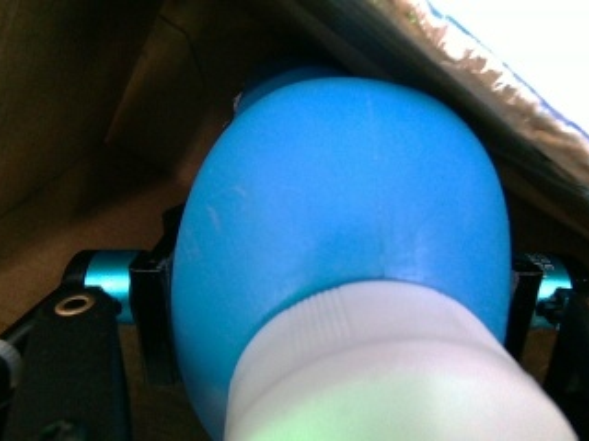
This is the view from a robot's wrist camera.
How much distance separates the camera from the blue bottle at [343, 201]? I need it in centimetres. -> About 6.8 centimetres
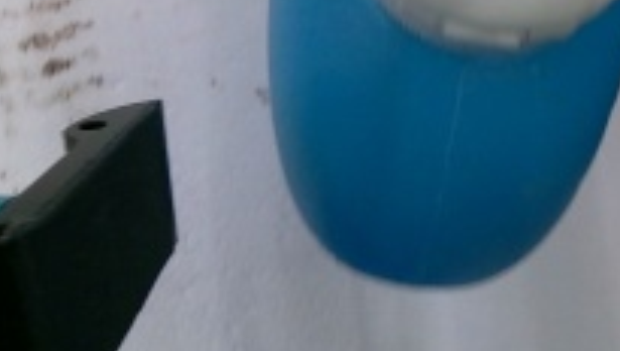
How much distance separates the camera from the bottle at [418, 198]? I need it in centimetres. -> About 8.8 centimetres
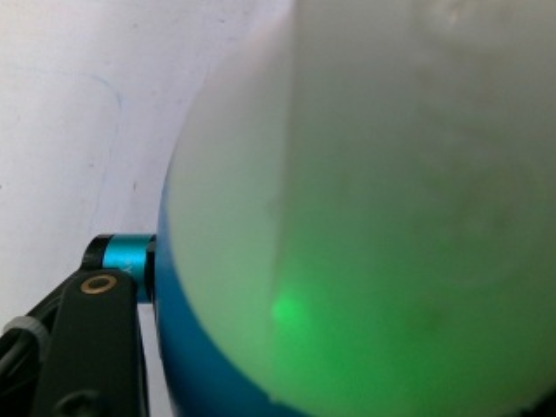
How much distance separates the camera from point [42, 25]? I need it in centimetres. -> About 31.5 centimetres
